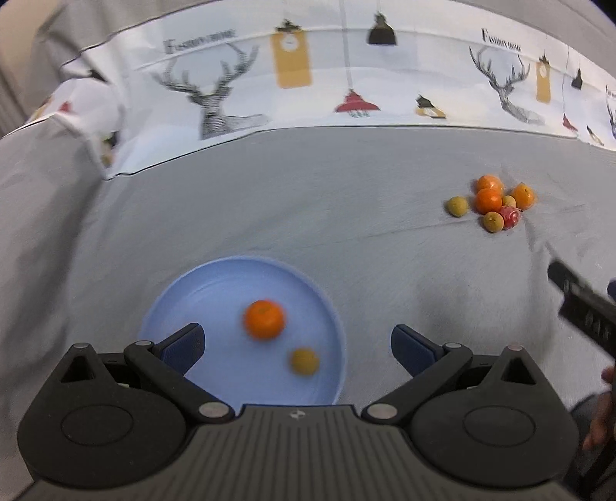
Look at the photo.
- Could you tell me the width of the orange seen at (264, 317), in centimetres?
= 3.9
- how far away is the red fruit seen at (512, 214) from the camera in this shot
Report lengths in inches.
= 11.9
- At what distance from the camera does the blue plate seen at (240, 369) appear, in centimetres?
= 25.3
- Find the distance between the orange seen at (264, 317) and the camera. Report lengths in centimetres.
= 25.2
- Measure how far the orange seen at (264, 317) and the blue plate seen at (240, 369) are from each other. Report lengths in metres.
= 0.057
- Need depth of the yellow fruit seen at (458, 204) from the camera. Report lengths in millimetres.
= 322
